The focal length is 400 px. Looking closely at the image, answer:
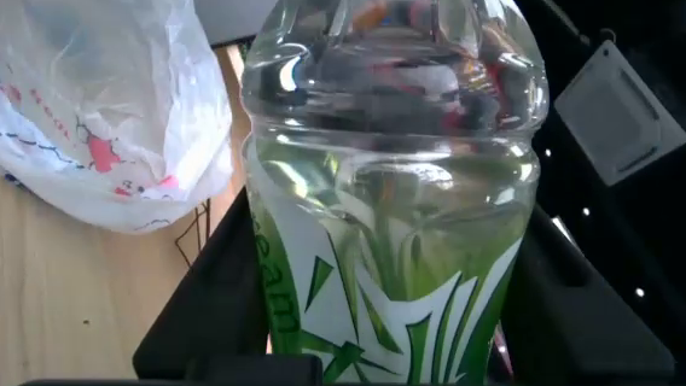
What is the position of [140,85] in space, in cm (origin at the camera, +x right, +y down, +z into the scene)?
(-24.3, -13.0, 47.3)

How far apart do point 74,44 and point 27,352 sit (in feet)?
1.116

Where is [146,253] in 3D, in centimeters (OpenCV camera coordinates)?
(-22.7, 7.1, 46.1)

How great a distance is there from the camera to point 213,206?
676mm

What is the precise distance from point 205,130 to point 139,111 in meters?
0.084

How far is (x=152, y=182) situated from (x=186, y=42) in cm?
16.7

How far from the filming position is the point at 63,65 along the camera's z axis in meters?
0.431

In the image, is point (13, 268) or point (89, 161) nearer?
point (13, 268)

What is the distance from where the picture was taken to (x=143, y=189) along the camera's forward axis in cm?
44.6

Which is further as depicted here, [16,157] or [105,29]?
[105,29]

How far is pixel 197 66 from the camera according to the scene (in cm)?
47.6

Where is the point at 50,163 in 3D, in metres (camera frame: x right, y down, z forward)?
(-0.210, -0.021, 0.285)

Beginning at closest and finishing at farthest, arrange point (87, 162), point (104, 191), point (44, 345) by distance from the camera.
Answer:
point (44, 345)
point (104, 191)
point (87, 162)

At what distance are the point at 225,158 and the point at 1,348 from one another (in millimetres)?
273

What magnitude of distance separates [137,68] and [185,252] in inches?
10.11

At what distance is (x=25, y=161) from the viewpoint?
27.5 centimetres

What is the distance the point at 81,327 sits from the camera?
309 mm

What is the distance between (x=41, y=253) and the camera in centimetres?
29.9

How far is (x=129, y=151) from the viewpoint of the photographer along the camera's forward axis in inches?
18.45

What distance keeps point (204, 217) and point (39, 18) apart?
348 millimetres

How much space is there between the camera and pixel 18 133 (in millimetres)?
278

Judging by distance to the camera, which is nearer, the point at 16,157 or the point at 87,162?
the point at 16,157

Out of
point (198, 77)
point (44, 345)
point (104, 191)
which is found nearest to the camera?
point (44, 345)
